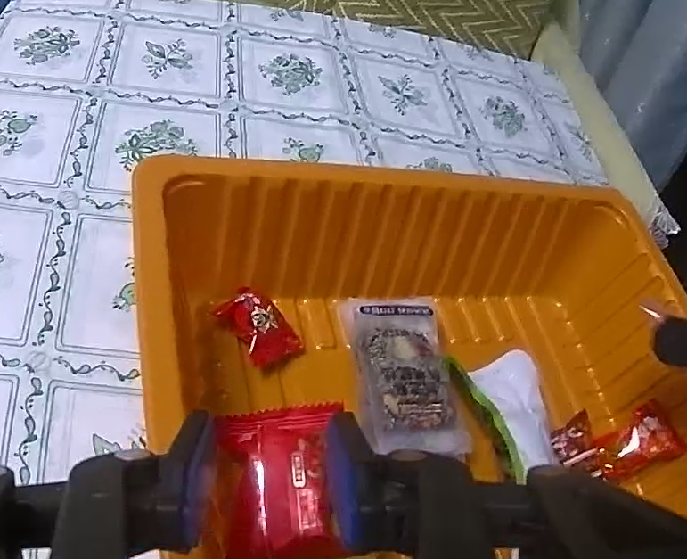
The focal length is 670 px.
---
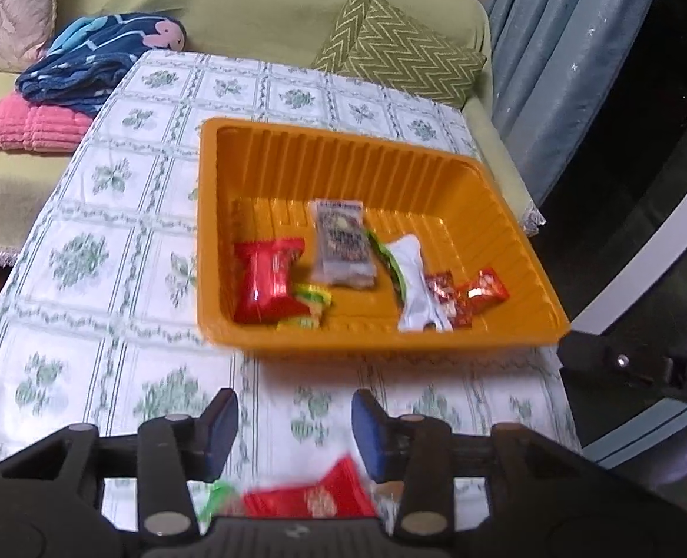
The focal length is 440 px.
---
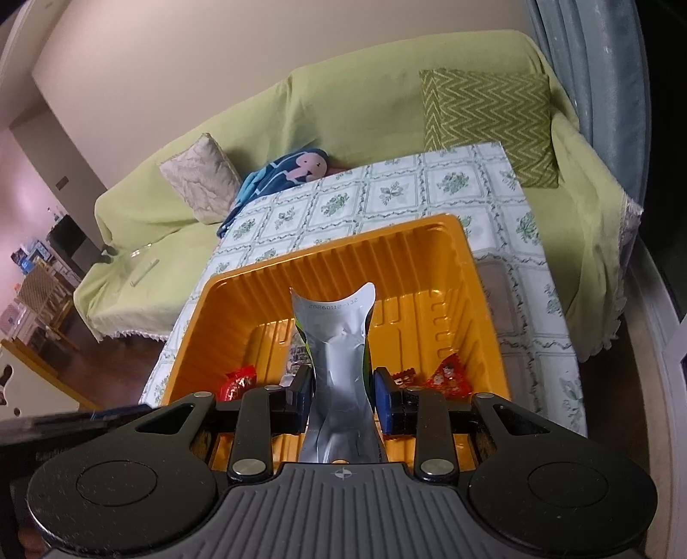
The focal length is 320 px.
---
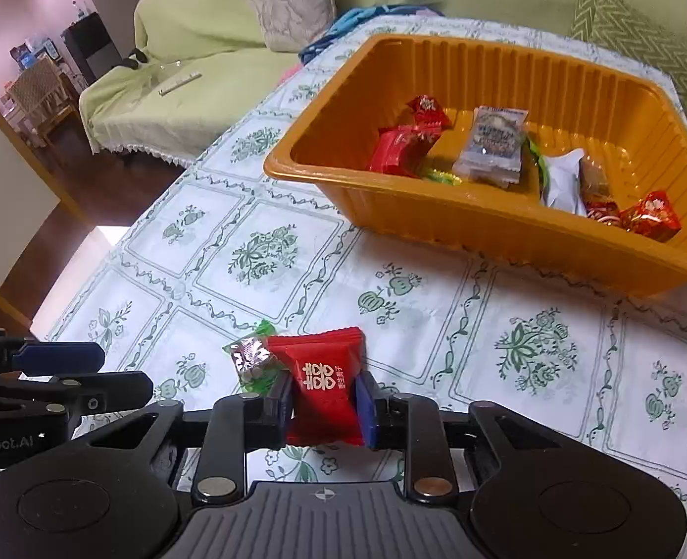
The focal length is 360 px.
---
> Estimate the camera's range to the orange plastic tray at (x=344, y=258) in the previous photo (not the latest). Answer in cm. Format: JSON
{"answer_cm": 29.5}
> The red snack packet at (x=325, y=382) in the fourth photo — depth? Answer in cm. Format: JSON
{"answer_cm": 12.7}
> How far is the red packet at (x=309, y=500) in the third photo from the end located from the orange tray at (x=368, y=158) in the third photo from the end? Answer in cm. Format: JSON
{"answer_cm": 28.7}
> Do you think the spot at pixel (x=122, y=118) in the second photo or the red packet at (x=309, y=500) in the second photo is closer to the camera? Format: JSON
{"answer": "red packet at (x=309, y=500) in the second photo"}
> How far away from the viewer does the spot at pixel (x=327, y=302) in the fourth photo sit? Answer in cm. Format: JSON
{"answer_cm": 21.0}
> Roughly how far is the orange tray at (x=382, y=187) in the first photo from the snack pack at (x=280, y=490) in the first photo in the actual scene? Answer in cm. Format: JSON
{"answer_cm": 14.6}
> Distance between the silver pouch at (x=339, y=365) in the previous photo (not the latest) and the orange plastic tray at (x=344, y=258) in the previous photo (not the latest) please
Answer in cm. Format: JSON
{"answer_cm": 17.5}
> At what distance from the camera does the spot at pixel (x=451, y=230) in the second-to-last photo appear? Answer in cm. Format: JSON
{"answer_cm": 24.9}
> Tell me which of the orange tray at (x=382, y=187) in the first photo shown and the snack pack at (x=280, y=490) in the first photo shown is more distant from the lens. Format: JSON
{"answer": "orange tray"}
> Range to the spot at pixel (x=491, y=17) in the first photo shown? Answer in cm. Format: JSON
{"answer_cm": 103.2}
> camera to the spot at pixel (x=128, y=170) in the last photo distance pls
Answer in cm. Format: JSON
{"answer_cm": 188.4}
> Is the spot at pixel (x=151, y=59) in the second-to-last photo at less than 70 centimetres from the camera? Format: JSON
{"answer": false}
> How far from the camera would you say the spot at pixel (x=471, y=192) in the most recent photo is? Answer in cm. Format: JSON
{"answer_cm": 15.4}
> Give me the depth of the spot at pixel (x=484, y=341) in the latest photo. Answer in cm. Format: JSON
{"answer_cm": 18.1}
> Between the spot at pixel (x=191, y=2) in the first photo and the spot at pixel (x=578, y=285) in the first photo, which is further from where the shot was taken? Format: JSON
{"answer": "spot at pixel (x=191, y=2) in the first photo"}
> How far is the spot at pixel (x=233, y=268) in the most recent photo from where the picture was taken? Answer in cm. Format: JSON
{"answer_cm": 23.8}
